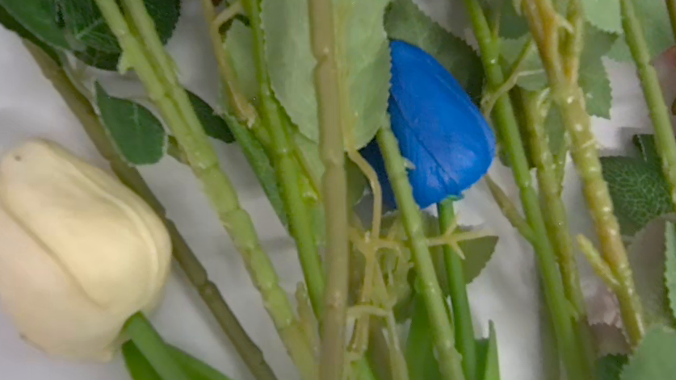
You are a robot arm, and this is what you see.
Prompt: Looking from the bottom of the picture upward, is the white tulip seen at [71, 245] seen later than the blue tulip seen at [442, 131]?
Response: no

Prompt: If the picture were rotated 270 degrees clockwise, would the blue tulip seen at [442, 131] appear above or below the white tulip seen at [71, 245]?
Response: above

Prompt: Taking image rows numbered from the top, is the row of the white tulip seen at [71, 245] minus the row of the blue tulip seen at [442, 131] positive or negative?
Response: positive

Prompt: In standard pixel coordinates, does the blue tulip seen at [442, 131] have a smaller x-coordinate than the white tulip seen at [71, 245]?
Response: no

